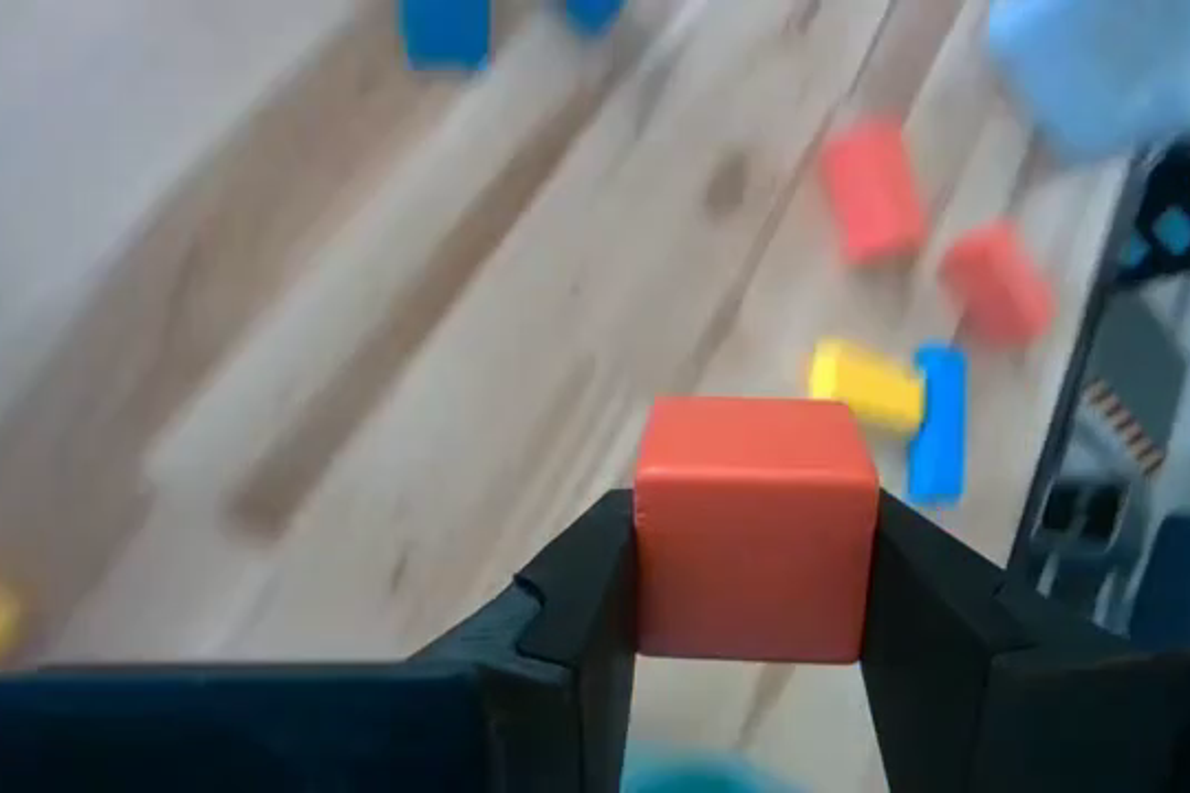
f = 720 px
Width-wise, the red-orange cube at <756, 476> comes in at 3.0 cm.
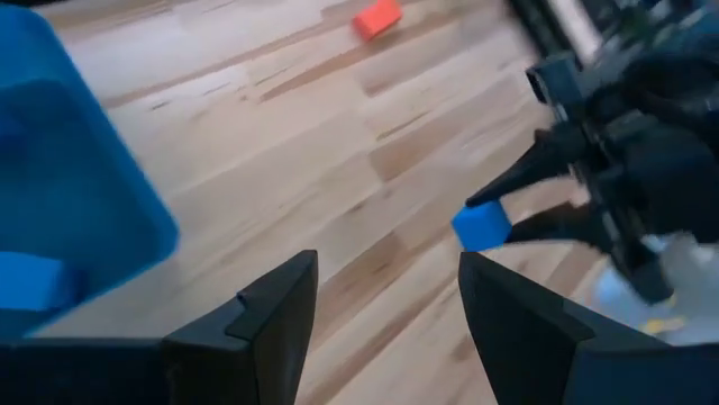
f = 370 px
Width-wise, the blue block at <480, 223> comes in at 4.1 cm.
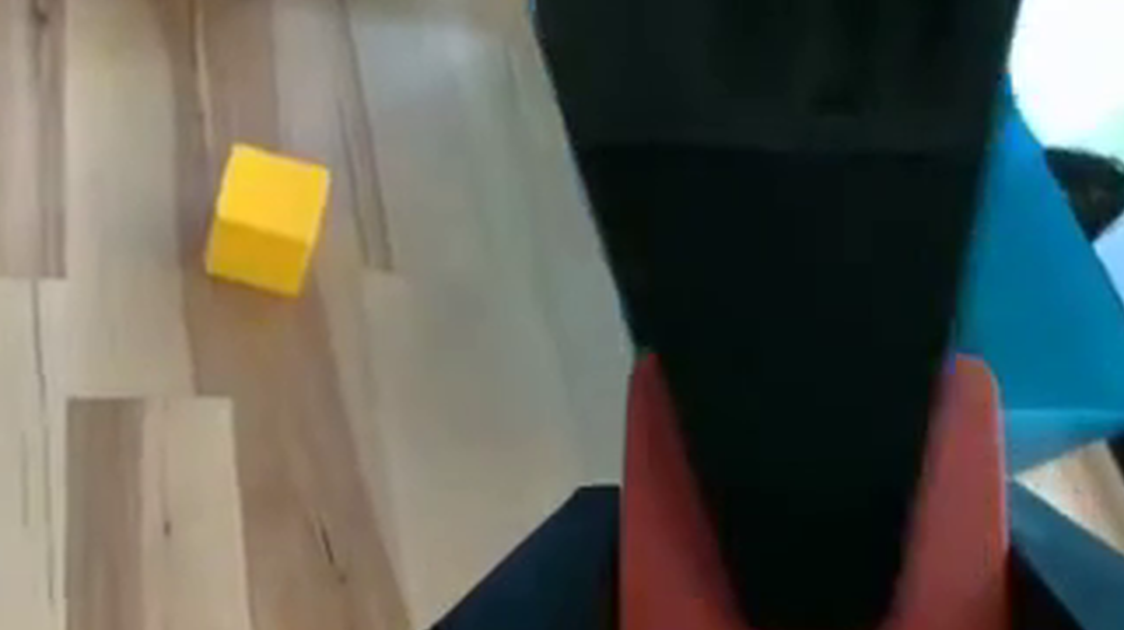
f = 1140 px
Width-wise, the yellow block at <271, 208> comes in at 2.9 cm.
